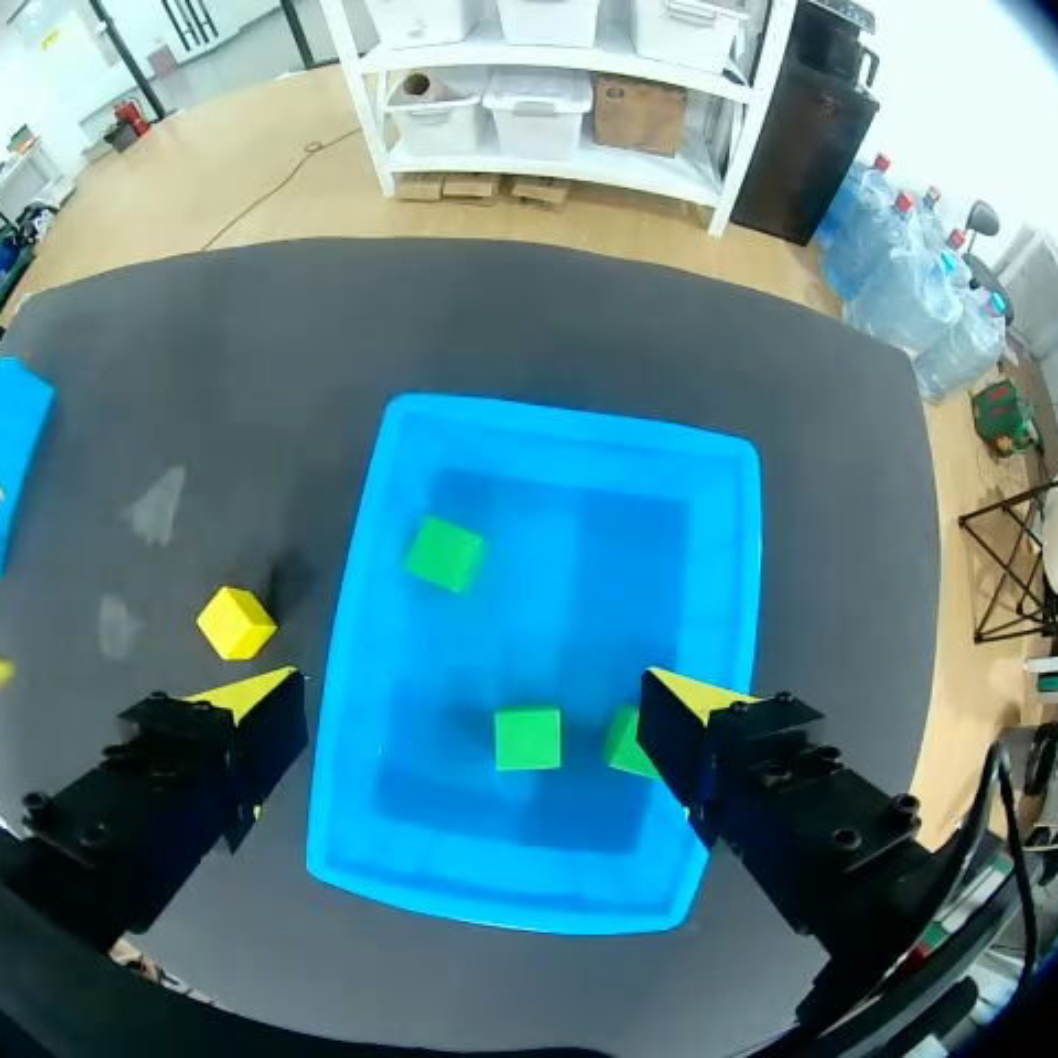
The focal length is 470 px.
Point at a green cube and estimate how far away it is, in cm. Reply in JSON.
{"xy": [446, 552], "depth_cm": 22.1}
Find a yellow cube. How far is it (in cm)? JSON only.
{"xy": [236, 622], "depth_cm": 22.5}
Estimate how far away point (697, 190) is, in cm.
101.8
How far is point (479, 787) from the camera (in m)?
0.22
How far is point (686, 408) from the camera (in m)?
0.27
